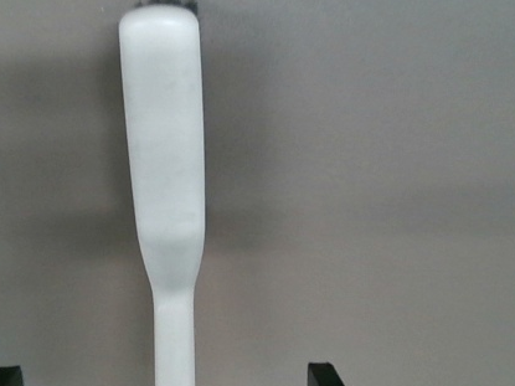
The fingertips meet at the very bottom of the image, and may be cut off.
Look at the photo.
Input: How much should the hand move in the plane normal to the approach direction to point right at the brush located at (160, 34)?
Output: The gripper should go 0.6 cm to the left and 12.9 cm up.
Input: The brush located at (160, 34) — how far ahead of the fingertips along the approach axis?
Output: About 7.6 cm, forward only.
